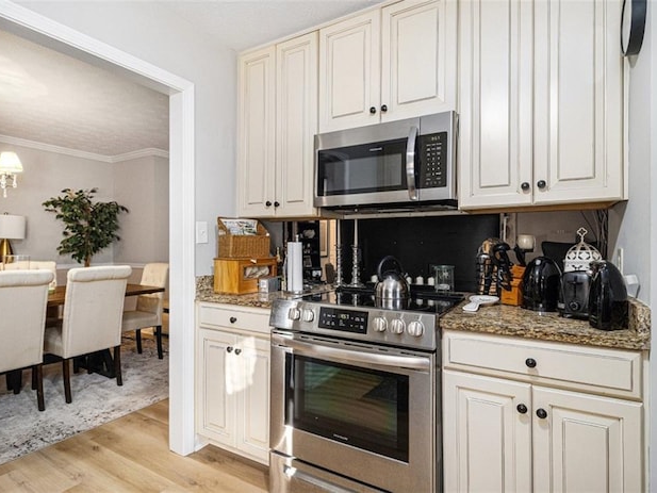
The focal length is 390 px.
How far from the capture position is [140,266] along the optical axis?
5.66 meters

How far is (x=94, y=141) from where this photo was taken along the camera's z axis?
4973 mm

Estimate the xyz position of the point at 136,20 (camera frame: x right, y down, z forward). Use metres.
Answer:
(-0.96, -1.13, 1.95)

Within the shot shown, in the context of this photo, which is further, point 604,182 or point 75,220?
point 75,220

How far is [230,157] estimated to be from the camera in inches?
98.3

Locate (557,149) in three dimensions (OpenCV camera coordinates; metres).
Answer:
(0.94, -0.40, 1.59)

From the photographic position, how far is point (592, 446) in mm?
1281

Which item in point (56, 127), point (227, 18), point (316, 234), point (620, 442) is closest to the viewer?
point (620, 442)

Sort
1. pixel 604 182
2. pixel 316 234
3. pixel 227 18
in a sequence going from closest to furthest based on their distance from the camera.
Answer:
pixel 604 182 < pixel 227 18 < pixel 316 234

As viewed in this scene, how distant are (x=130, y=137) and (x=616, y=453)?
5.37m

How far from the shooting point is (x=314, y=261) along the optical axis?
2.67 metres

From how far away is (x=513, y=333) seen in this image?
4.57 feet

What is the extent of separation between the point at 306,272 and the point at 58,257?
4.46 meters

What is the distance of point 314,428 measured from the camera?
1.76 metres

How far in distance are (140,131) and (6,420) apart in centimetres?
321

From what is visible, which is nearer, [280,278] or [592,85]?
[592,85]

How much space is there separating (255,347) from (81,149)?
16.1 feet

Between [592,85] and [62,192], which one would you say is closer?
[592,85]

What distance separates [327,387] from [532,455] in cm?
82

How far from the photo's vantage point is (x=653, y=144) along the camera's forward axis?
119cm

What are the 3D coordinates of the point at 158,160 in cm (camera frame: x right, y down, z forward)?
(-243, -123, 552)

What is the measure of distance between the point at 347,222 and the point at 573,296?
4.55 feet

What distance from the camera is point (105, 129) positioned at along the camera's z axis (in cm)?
452
